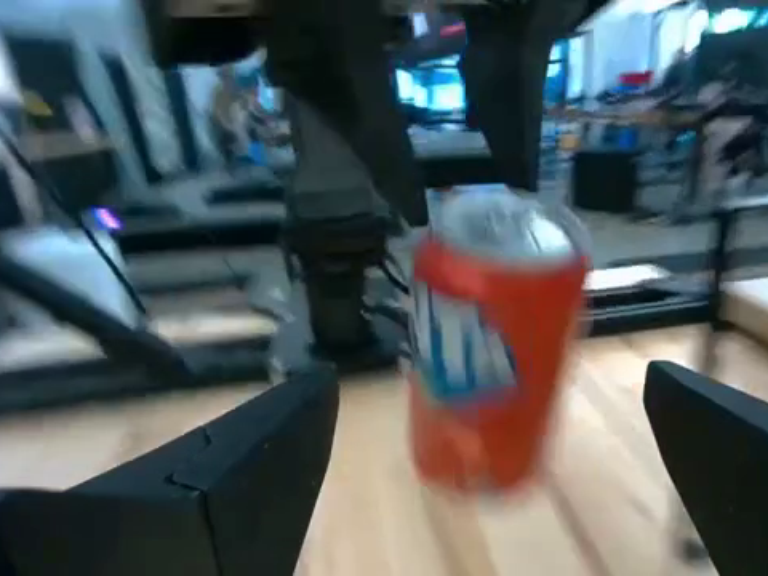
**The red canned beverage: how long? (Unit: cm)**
10.2

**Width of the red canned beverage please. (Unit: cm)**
5.2

